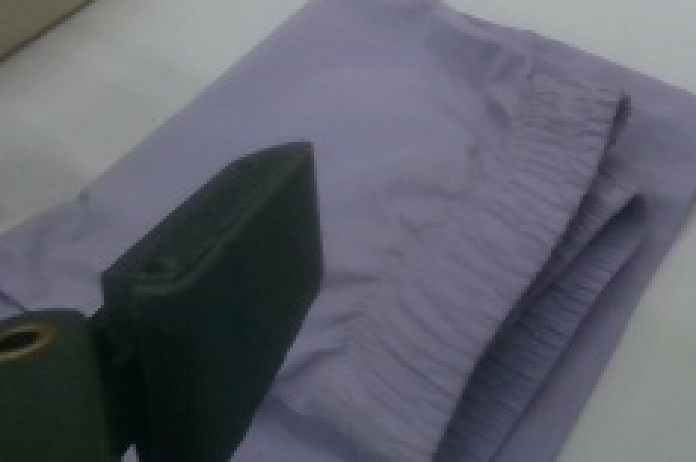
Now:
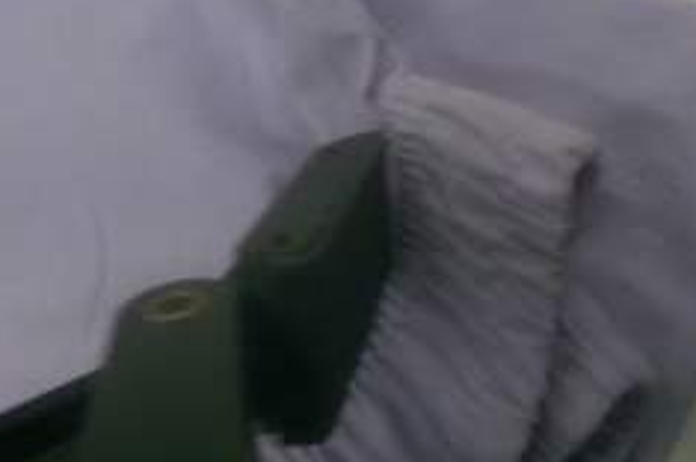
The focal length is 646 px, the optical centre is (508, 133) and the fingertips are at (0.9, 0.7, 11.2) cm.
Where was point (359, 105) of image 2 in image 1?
[523, 82]
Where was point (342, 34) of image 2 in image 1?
[517, 55]
